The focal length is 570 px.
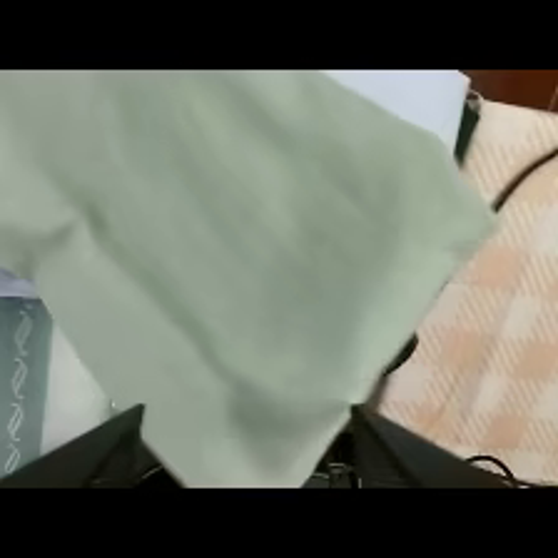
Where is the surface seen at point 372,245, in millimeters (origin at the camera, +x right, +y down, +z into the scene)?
(87, -43, 383)

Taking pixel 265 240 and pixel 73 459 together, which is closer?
pixel 73 459

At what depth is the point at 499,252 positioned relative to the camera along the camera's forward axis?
451 mm

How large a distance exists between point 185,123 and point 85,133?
2.53 inches

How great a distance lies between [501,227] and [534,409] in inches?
6.71

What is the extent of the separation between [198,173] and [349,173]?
10.0 centimetres

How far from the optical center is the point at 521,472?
52.1cm

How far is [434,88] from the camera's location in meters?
0.402

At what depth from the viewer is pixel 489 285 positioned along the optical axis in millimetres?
459

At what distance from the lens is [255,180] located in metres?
0.373

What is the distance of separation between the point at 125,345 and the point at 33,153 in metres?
0.136

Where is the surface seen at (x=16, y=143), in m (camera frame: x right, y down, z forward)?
(-0.143, -0.106, 0.362)

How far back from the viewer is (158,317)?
1.162 feet

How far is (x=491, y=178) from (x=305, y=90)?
16.8 cm

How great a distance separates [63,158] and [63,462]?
0.268 m

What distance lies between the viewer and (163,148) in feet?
1.204

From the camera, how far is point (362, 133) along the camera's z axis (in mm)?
370

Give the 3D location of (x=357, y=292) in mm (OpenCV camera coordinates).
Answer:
(78, -12, 387)

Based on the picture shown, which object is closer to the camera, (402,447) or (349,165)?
(402,447)

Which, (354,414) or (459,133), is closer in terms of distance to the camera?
(354,414)

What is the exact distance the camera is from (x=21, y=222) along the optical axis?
1.182ft
